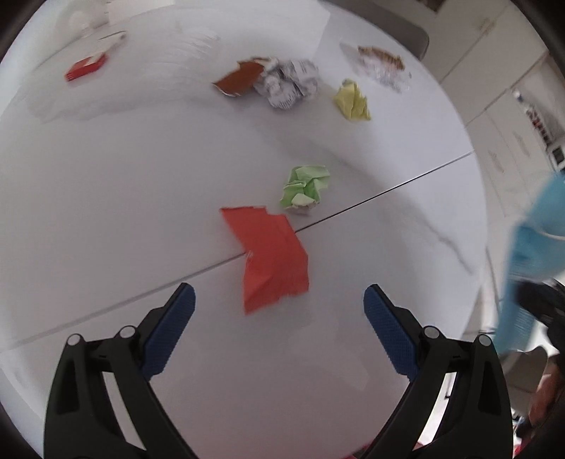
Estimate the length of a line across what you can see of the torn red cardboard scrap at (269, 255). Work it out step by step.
Real size ≈ 7.3 cm
Edge pixels: (258, 207), (279, 298)
Size in the image = √((279 - 258)² + (298 - 207)²) = 93 px
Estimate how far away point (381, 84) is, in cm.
29.1
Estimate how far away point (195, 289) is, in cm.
16.3
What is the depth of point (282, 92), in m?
0.20
